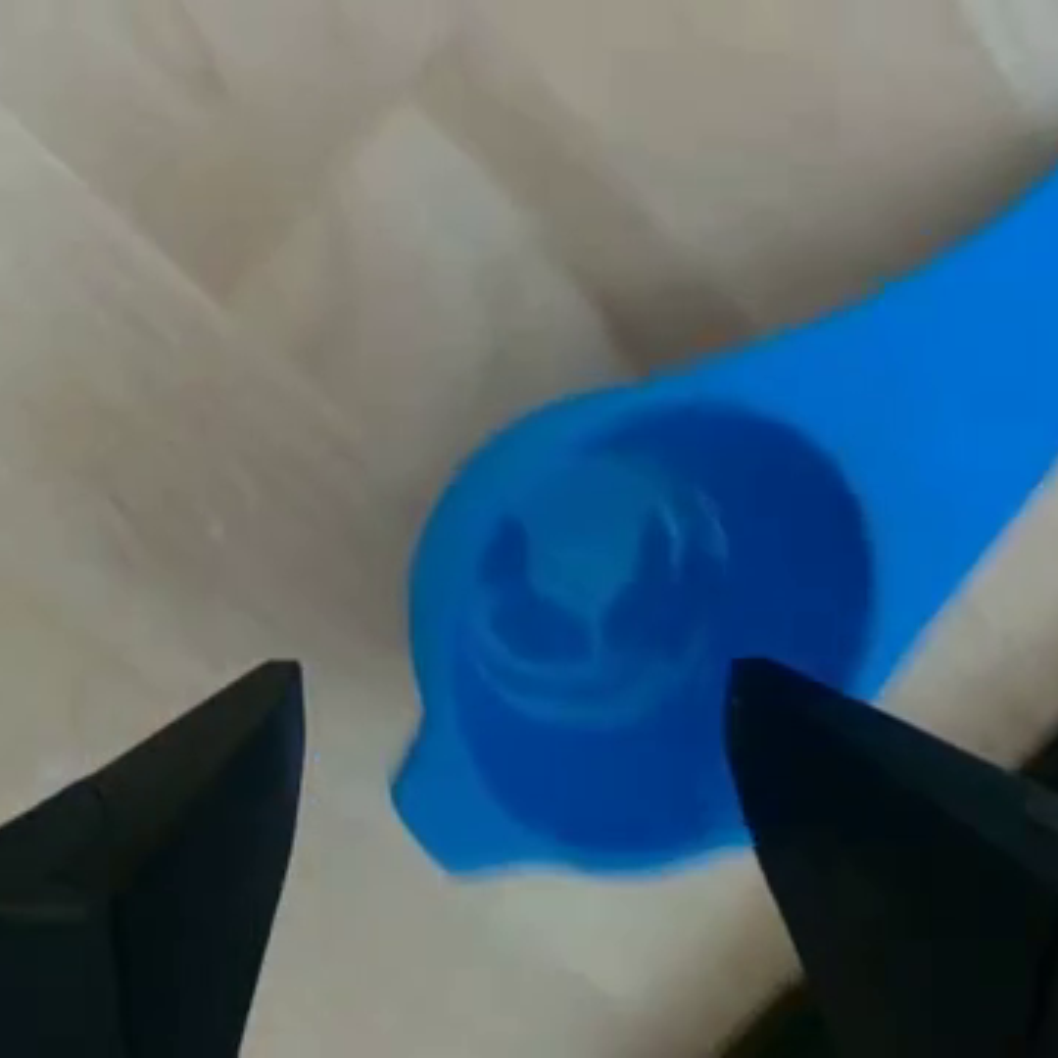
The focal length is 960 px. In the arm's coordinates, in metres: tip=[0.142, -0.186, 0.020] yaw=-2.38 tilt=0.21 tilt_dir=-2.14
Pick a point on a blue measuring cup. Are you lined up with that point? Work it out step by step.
Blue measuring cup: pixel (653, 615)
Going straight down, the gripper lands at: (462, 619)
Error right in the image ≈ 0.029 m
Error up in the image ≈ -0.001 m
Image right, in the arm's axes = (cos(yaw), sin(yaw)) = (cos(-2.38), sin(-2.38)) = (-0.724, -0.690)
Image up, in the arm's axes = (-sin(yaw), cos(yaw)) = (0.690, -0.724)
Move = error right · image right + error up · image up = 0.029 · (-0.724, -0.690) + (-0.001) · (0.690, -0.724) = (-0.022, -0.019) m
Goal = tip + move = (0.142, -0.186) + (-0.022, -0.019) = (0.120, -0.205) m
Distance to move = √((-0.022)² + (-0.019)²) = 0.029 m
Lined up (within 0.02 m)? 0.029 ≥ 0.02, so no
